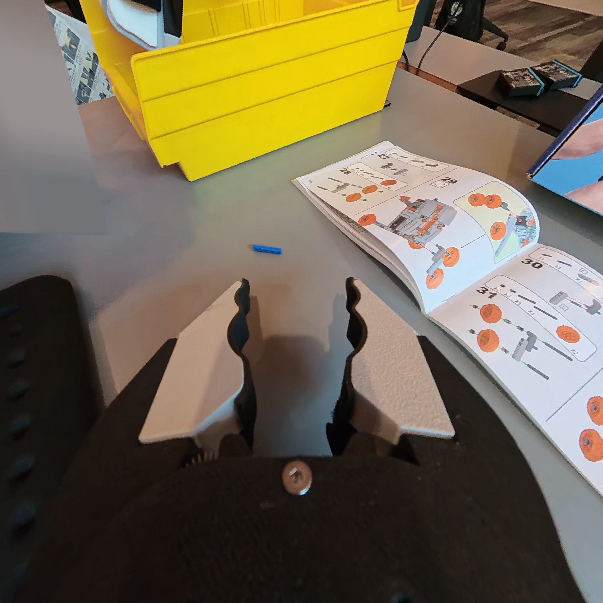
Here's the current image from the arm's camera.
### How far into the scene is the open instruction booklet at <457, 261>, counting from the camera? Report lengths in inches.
7.1 in.

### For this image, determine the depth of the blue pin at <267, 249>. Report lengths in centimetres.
21.1 cm.

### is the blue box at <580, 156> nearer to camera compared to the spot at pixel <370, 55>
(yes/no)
Yes.

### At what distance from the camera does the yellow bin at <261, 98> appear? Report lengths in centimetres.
23.5 cm.

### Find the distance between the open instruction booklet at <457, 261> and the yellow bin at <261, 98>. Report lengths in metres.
0.226 m.

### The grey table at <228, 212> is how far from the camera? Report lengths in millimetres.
240 mm.

